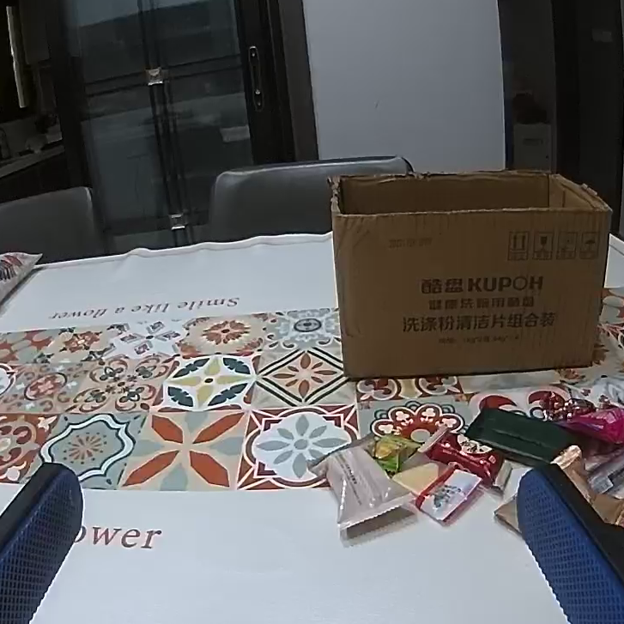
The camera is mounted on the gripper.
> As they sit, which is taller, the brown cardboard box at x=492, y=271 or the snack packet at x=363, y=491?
the brown cardboard box
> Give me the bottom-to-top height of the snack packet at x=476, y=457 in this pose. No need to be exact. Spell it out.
twenty-one millimetres
